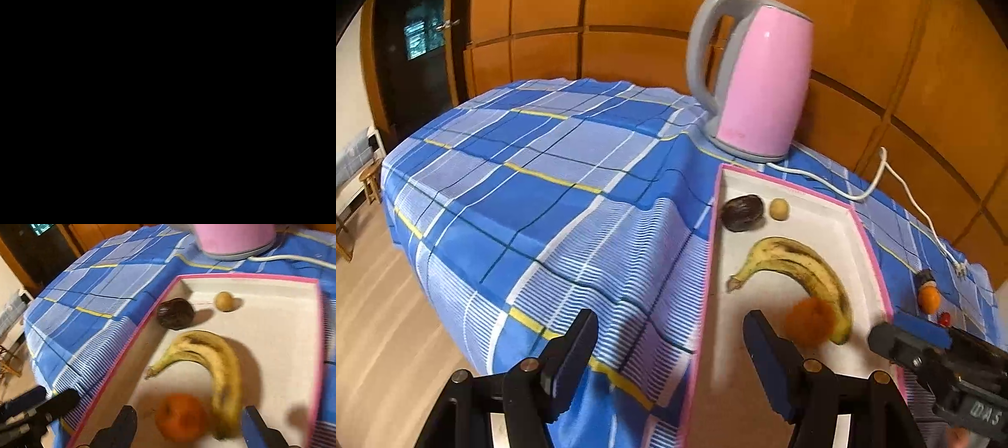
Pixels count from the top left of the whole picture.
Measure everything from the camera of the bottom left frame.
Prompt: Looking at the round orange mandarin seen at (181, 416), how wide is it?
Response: Roughly 43 millimeters

